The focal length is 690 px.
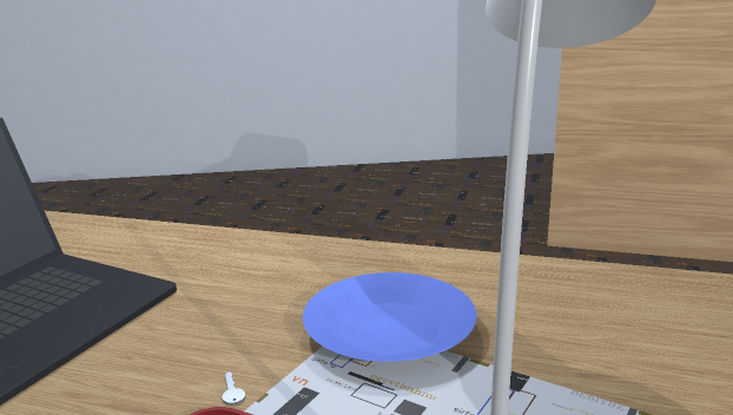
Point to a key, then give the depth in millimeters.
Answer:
(232, 392), 694 millimeters

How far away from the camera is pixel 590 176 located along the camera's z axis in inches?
88.78

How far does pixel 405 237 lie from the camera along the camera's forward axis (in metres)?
2.50

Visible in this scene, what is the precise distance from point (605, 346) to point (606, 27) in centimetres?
37.8

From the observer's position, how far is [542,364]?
2.390ft

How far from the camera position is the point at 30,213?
0.97 meters

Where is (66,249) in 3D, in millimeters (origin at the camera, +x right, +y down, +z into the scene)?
(-468, 65, 1049)

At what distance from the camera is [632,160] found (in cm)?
220.1

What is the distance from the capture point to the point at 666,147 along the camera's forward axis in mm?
2158

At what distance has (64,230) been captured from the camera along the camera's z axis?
1120mm

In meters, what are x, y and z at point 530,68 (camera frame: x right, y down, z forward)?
(0.089, -0.075, 0.379)

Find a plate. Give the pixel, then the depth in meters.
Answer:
(389, 316), 0.821 meters

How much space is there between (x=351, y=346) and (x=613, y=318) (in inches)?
12.11

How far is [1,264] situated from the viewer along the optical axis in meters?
0.93
